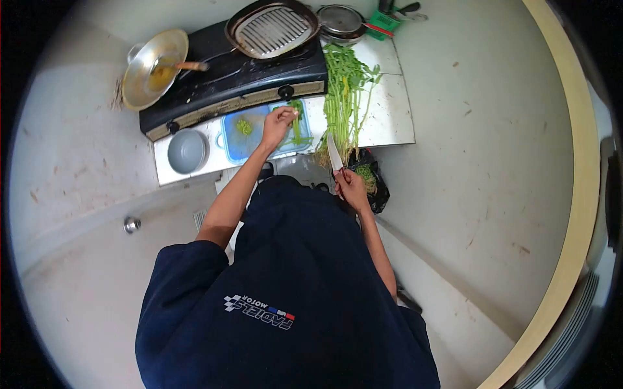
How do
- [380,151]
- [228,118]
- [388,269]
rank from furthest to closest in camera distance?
[380,151]
[228,118]
[388,269]

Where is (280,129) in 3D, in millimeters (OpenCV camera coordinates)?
(-93, -190, 496)

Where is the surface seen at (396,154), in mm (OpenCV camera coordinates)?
(398, -236, 910)

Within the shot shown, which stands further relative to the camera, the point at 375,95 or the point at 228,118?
the point at 375,95

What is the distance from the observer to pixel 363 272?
12.94 inches

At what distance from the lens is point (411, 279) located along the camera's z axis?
0.817 m

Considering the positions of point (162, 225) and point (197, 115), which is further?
point (162, 225)

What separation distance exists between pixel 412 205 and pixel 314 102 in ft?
1.941

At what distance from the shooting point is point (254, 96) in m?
0.567

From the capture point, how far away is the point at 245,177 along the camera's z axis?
0.434m

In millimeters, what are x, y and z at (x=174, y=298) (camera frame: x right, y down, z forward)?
(-163, 111, 168)

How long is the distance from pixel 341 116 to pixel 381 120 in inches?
6.47

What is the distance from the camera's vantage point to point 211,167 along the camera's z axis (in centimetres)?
66.7

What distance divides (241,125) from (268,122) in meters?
0.178

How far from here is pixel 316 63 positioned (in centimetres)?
52.4

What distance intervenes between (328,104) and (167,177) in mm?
704

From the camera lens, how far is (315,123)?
67.8cm

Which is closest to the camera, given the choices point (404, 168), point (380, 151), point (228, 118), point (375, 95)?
point (228, 118)

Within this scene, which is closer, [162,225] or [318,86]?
[318,86]

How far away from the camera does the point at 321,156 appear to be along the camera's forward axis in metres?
0.703

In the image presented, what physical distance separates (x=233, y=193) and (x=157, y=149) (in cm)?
57.3

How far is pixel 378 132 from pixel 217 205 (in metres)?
0.612

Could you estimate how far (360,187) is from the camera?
558 mm
